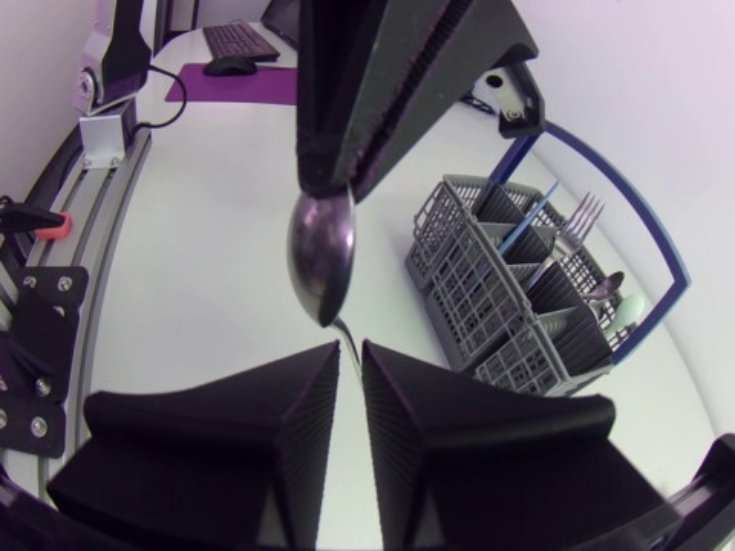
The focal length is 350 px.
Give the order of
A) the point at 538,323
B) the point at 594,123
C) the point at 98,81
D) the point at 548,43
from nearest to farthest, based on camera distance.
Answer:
the point at 538,323
the point at 98,81
the point at 594,123
the point at 548,43

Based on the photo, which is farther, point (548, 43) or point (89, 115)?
point (548, 43)

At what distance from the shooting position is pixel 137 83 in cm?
28.6

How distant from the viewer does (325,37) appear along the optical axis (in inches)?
2.46

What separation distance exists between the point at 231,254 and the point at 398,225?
21.1 cm

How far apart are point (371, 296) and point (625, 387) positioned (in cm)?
38.5

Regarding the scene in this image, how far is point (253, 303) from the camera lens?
0.31m

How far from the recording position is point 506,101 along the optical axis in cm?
12.3

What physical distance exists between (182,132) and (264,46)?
20.00 inches

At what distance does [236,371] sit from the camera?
259mm

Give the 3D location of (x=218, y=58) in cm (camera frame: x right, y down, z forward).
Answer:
(-33.2, -48.2, 61.6)

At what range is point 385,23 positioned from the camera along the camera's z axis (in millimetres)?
50

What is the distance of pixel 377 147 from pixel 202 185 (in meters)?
0.39

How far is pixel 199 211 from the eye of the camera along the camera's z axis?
0.36 m

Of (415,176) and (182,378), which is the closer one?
(182,378)

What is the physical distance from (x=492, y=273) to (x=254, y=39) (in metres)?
0.98

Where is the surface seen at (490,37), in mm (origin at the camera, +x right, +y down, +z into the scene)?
(32, -59, 69)

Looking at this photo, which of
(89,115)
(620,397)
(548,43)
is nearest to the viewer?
(89,115)

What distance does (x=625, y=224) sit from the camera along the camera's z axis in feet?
2.01

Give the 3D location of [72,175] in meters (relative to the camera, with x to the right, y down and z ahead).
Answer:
(-0.338, -0.111, 0.280)

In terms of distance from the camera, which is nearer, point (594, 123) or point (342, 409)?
point (342, 409)

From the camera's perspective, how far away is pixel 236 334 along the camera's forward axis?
0.28 meters

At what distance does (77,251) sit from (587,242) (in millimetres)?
796
